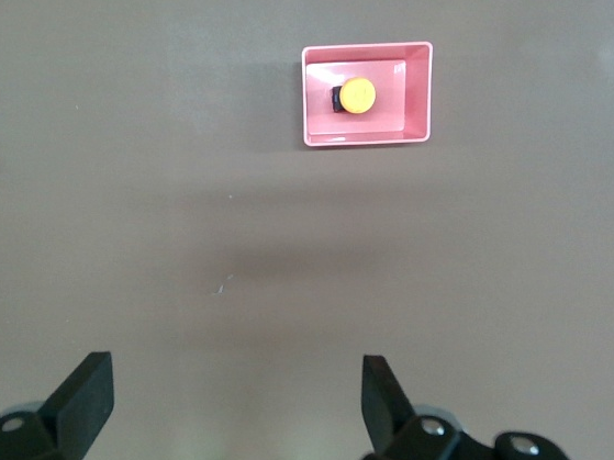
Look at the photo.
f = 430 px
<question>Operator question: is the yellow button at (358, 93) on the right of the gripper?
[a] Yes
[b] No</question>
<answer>[a]</answer>
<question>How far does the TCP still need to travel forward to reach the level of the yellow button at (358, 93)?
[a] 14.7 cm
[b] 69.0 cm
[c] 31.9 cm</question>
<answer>[c]</answer>
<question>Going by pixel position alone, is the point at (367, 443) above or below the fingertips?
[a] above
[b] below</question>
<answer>[b]</answer>
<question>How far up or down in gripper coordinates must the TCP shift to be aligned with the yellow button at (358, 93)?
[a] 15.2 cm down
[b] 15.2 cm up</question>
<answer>[b]</answer>
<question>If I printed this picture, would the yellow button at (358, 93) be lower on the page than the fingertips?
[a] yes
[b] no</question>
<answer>[b]</answer>
